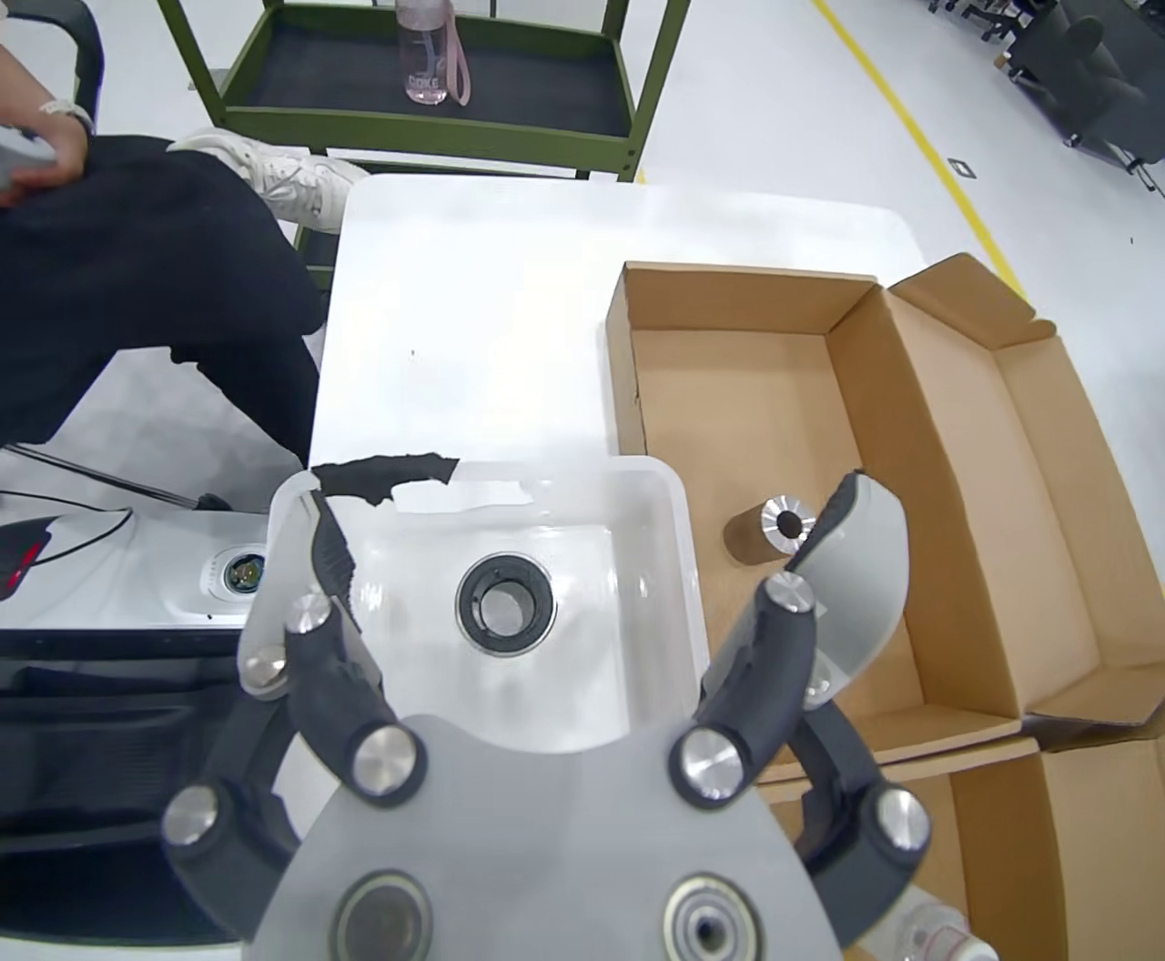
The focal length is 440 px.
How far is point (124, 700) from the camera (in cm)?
48.3
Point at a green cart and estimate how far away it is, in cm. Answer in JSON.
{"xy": [419, 118], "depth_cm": 62.9}
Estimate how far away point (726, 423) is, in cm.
34.3
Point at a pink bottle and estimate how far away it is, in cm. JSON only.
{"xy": [426, 54], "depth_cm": 66.5}
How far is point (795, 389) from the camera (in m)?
0.362
